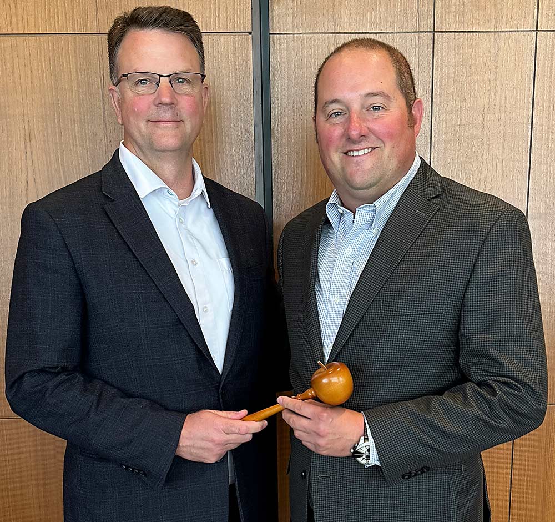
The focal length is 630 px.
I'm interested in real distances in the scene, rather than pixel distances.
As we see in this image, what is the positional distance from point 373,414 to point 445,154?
106cm

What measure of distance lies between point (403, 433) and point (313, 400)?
20 centimetres

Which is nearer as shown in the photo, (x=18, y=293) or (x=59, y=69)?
(x=18, y=293)

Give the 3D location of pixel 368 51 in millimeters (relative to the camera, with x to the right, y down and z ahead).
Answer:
(212, -486, 1462)

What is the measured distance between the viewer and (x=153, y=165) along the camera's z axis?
1.60 m

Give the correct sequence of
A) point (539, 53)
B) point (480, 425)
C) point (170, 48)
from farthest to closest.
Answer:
point (539, 53)
point (170, 48)
point (480, 425)

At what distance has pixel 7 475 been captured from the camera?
2.17 m

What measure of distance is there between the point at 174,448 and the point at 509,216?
2.89 feet

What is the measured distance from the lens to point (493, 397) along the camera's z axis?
1.27 metres

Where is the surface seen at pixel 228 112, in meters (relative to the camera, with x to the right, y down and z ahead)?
(-0.16, -0.48, 2.05)

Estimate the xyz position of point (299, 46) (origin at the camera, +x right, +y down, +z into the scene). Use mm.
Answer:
(70, -685, 2010)

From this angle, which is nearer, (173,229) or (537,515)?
(173,229)

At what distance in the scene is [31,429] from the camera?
7.07 feet

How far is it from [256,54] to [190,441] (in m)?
1.22

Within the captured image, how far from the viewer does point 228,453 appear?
5.19 feet

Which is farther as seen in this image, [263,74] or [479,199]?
[263,74]

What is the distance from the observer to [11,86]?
1988mm

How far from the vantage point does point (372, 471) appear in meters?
1.38

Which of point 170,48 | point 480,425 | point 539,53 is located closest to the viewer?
point 480,425

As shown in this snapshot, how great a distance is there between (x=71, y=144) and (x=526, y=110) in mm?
1471

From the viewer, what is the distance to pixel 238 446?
154 centimetres

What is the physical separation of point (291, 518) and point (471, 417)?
60 centimetres

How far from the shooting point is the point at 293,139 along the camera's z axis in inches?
82.2
